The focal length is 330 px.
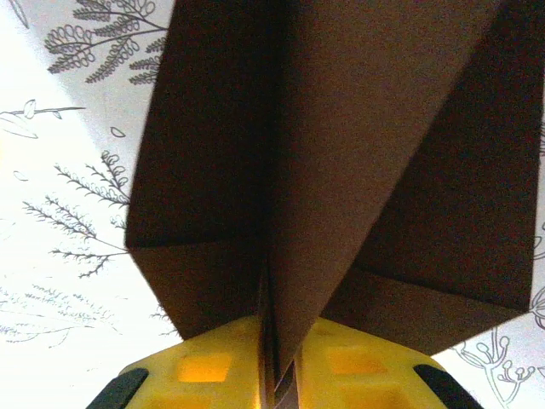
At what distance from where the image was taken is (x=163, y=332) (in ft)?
0.405

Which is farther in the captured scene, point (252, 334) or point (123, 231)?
point (123, 231)

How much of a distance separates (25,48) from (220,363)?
92 mm

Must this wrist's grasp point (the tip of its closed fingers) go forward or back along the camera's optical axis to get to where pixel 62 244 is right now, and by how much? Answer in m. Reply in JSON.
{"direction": "forward", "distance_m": 0.018}

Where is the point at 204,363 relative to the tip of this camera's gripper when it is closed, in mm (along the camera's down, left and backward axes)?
(-2, 16, 23)

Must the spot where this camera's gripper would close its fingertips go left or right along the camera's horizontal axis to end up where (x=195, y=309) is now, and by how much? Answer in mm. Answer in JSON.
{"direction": "left", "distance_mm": 24}

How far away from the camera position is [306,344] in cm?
7.2

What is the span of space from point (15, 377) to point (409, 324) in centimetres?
16.8

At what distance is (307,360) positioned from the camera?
0.066 m

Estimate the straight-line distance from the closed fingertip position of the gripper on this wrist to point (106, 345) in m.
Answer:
0.080

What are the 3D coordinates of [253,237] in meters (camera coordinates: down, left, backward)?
(0.009, 0.006, -0.094)

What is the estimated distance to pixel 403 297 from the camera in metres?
0.085

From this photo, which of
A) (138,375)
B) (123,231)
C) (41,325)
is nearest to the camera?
(138,375)

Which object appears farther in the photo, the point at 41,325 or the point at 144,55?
the point at 41,325

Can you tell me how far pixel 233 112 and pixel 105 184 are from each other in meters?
0.048

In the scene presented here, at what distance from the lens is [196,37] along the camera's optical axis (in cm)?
7.3

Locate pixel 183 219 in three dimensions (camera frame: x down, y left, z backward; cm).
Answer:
(0.4, 2.3, -8.3)

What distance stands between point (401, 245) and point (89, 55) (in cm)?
9.1

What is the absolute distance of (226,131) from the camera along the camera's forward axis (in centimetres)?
8.2

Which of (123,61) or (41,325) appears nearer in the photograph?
(123,61)

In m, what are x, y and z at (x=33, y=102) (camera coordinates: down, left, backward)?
(-0.028, 0.067, -0.091)

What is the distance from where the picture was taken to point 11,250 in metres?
0.115

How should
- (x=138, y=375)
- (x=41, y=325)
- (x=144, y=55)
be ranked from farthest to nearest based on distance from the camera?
(x=41, y=325)
(x=144, y=55)
(x=138, y=375)

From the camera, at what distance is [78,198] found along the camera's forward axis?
0.103 meters

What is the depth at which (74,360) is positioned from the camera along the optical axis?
0.136 metres

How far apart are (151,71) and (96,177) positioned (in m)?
0.037
